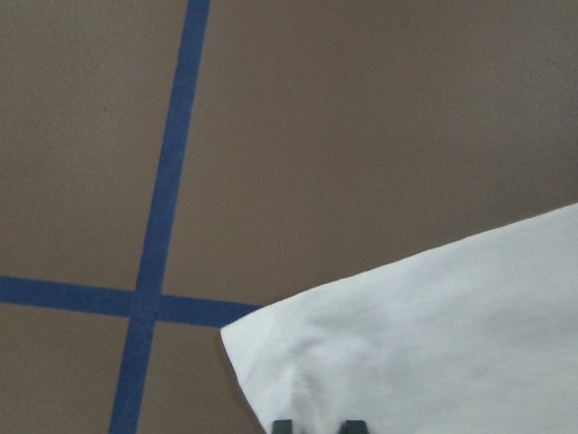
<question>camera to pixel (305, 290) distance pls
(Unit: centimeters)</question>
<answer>That's 16.3 centimeters.</answer>
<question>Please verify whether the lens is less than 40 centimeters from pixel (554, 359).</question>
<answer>yes</answer>
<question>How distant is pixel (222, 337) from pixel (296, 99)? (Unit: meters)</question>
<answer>I get 0.102 meters.</answer>
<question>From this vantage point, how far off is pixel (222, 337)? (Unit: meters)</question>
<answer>It's roughly 0.157 meters from the lens.</answer>
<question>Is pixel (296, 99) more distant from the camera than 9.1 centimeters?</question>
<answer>yes</answer>
